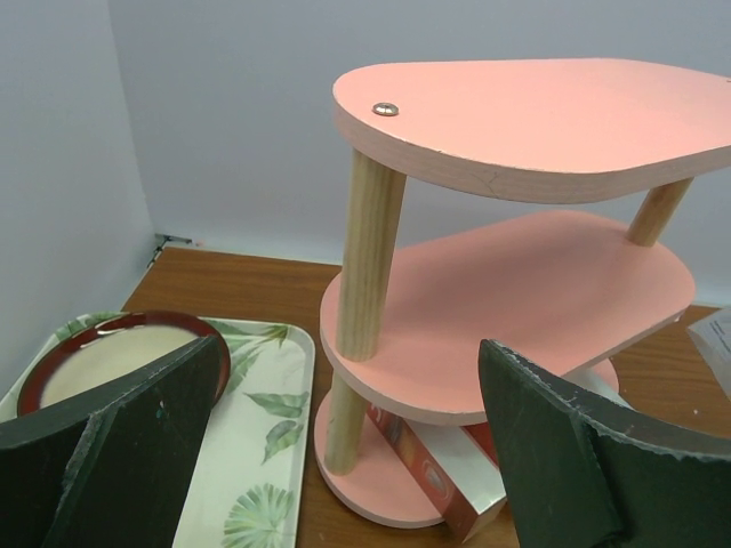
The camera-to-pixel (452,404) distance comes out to 29 cm.
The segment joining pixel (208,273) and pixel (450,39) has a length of 46 cm.
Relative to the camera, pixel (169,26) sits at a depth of 55 cm.
